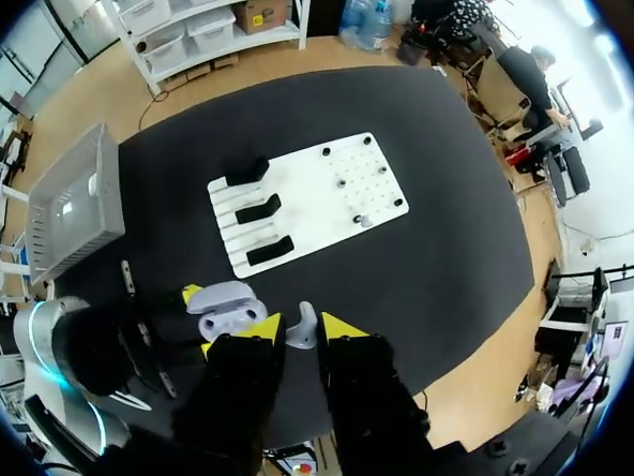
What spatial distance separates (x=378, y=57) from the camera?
1367 mm

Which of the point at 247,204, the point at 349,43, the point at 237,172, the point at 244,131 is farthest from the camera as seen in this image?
the point at 349,43

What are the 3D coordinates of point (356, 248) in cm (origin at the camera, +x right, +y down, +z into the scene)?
(6.0, 1.6, 34.6)

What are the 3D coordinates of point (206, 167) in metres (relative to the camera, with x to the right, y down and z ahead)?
(-0.184, -0.117, 0.332)

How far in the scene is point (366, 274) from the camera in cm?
34.2

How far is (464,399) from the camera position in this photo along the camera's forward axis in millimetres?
871

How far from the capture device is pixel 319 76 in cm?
38.4

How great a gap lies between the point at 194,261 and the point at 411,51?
2078 mm

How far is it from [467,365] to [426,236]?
3.539 ft

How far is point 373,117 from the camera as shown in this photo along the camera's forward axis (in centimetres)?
38.3

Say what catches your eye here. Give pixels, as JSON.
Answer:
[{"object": "small pale-lavender earbud", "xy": [301, 330]}]

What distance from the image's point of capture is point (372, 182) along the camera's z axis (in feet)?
1.172

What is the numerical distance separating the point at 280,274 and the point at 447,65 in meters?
2.488

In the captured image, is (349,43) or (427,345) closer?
(427,345)

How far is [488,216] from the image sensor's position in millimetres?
395

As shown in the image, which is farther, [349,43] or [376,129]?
[349,43]

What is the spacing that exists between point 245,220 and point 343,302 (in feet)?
0.613

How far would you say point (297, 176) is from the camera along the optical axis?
1.122 feet
